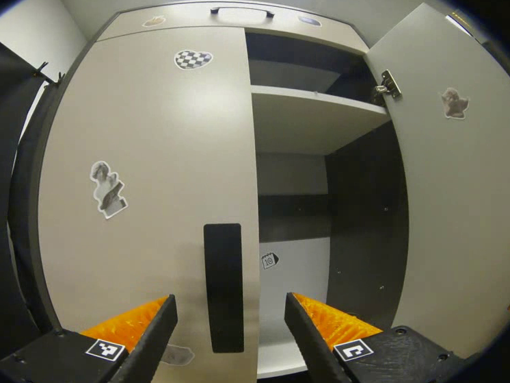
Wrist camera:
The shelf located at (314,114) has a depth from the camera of 27.9 cm.
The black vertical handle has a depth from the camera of 15.5 cm.
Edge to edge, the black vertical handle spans 2.8 cm.
